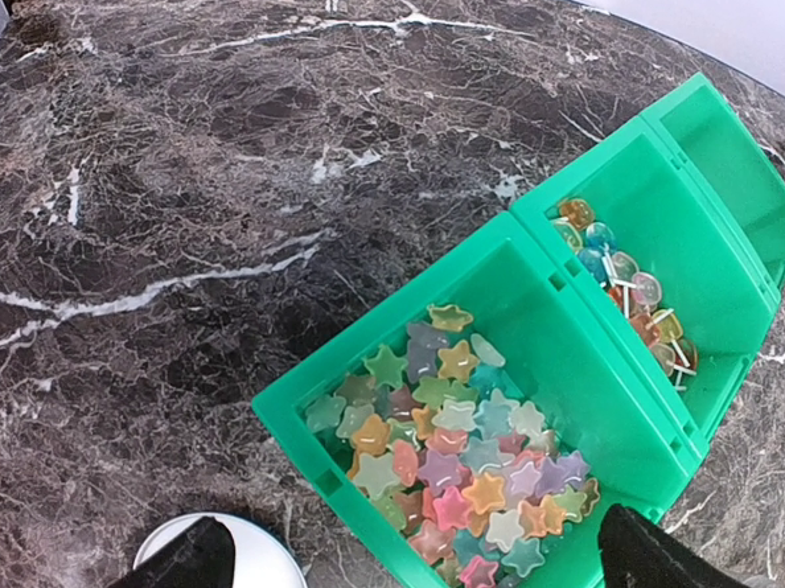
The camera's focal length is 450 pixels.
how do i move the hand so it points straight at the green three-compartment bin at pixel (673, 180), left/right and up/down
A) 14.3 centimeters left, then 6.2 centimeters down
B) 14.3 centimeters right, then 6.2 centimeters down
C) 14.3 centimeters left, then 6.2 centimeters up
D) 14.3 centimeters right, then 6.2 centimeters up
D

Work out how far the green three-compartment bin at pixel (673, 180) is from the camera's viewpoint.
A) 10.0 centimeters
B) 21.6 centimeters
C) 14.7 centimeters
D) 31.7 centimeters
B

